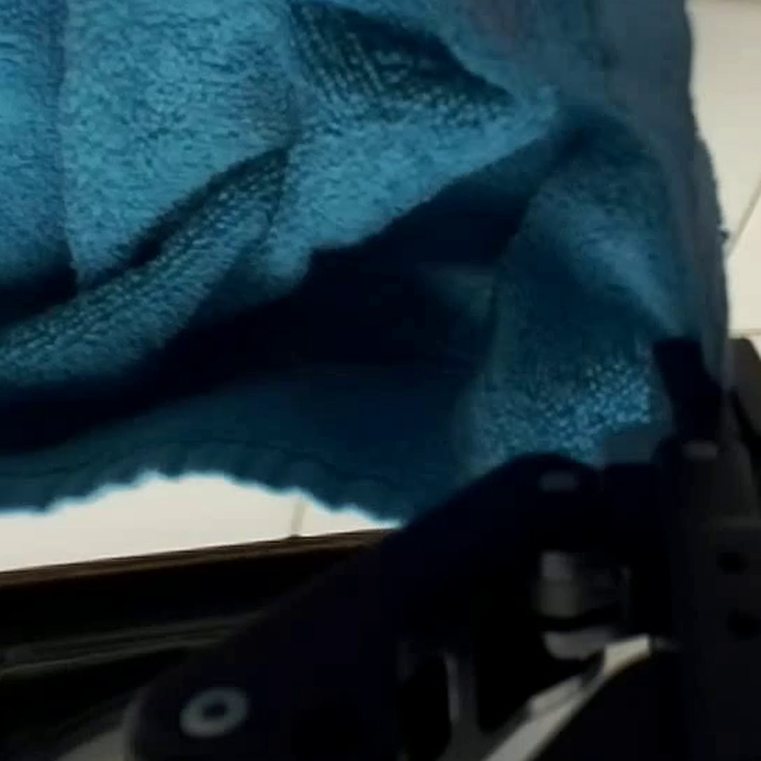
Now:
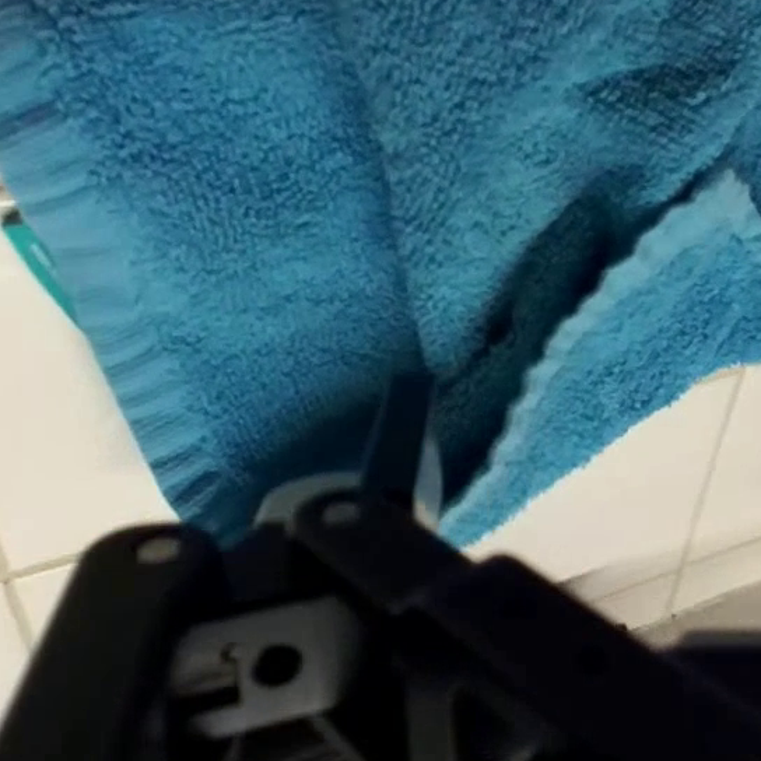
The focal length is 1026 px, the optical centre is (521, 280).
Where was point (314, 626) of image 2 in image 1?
on the gripper
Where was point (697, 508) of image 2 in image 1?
hidden
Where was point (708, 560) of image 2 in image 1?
hidden
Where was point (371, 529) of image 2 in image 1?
on the gripper
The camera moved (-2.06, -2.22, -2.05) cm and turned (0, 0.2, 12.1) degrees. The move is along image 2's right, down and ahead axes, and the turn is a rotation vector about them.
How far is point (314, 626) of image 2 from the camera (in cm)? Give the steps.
In image 1: it moves with the camera, so can't triangulate
Estimated depth ≈ 11.3 cm
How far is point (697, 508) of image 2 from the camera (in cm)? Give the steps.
In image 1: hidden, so can't triangulate
Estimated depth ≈ 38.2 cm
